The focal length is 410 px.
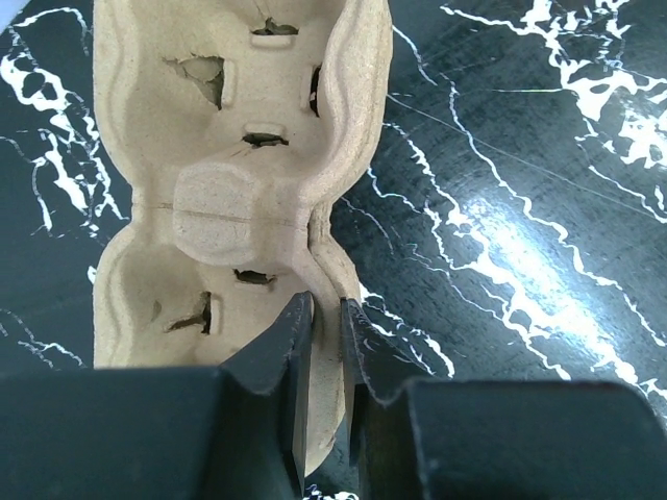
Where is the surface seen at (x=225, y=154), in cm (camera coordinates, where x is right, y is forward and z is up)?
(-4.1, 15.3, 3.7)

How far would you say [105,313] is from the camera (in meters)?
0.15

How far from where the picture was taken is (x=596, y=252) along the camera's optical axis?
0.21m

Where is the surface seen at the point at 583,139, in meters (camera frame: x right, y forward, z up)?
(0.126, 0.205, 0.059)

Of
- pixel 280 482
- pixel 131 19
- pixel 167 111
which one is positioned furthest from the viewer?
pixel 167 111

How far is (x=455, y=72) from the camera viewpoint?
20.7 cm

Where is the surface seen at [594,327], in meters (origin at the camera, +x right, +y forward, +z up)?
(0.140, 0.217, -0.040)

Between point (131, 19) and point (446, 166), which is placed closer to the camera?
point (131, 19)

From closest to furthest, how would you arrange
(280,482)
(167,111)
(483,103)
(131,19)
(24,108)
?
(280,482) < (131,19) < (167,111) < (483,103) < (24,108)

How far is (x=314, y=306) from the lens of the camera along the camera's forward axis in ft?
0.47

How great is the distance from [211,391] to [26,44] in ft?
0.92

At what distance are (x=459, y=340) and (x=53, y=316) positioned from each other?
0.24 meters

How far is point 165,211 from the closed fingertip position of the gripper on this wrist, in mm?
73

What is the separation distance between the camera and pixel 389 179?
8.53 inches

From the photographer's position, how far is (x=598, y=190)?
20.7cm

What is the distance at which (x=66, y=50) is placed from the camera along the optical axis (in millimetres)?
223

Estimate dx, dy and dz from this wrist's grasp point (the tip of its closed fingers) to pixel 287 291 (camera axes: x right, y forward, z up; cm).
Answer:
(-1.8, 2.3, 0.4)

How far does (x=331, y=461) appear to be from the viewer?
0.24 meters

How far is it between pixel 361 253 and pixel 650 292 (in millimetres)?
154

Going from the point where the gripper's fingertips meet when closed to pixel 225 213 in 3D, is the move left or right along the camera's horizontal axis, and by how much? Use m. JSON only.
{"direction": "left", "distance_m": 0.036}

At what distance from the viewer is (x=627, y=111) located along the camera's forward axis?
0.20 m

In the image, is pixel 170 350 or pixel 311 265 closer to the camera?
pixel 311 265

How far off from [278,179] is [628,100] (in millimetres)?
183

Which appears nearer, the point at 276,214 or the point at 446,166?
the point at 276,214

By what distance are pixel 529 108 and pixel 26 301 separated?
1.011 ft

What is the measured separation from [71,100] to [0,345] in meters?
0.16

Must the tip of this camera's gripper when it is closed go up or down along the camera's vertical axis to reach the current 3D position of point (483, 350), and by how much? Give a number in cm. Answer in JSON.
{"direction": "down", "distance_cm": 3.4}
